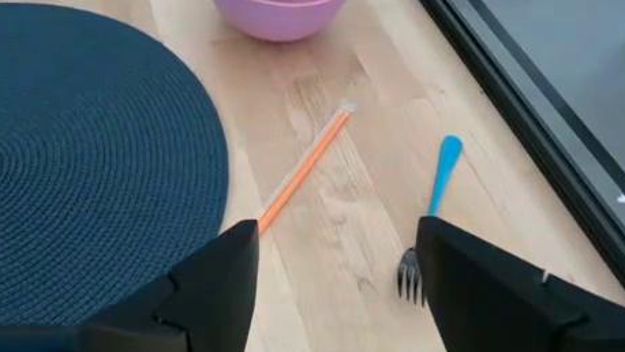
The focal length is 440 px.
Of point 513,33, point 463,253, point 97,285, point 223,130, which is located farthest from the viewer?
point 513,33

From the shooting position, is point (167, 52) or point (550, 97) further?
point (550, 97)

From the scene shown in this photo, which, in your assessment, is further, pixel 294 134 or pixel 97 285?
pixel 294 134

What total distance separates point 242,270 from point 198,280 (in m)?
0.014

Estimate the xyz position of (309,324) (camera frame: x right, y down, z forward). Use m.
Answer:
(-0.003, 0.100, 0.302)

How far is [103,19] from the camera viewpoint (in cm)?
41.8

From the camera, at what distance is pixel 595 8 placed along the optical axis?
2218 mm

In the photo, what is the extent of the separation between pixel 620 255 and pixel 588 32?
2.174 meters

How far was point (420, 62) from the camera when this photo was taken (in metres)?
0.460

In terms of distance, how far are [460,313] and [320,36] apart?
1.350ft

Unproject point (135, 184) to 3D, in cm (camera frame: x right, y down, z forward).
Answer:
(-13.6, 0.7, 33.2)

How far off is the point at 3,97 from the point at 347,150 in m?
0.295

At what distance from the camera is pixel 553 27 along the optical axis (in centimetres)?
207.6

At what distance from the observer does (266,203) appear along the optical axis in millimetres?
345

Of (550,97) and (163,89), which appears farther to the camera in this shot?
(550,97)

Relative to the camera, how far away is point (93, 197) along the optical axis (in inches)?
12.68

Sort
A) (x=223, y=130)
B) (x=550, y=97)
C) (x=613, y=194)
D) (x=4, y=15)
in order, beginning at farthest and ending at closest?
1. (x=550, y=97)
2. (x=613, y=194)
3. (x=4, y=15)
4. (x=223, y=130)

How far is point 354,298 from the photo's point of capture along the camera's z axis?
1.041 feet

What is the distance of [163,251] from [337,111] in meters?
0.197

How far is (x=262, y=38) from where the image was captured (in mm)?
413

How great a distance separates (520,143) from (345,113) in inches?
6.62

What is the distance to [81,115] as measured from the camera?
1.172ft

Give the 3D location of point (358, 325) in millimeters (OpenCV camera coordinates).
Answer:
(31, 103, 307)
